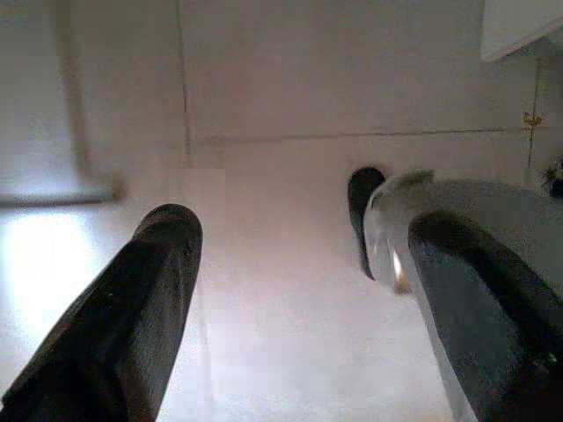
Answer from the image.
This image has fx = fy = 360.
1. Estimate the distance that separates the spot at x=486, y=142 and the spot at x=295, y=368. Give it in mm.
About 522mm, straight-line.
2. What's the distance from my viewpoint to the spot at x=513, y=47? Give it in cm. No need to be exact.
49cm from the camera.
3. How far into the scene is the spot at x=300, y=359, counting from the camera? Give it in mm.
The camera is 663mm from the spot at x=300, y=359.
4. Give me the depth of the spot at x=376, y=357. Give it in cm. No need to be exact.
66cm, roughly.
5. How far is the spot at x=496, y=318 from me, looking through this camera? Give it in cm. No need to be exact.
Somewhere near 7cm.
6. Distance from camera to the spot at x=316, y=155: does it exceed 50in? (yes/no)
No
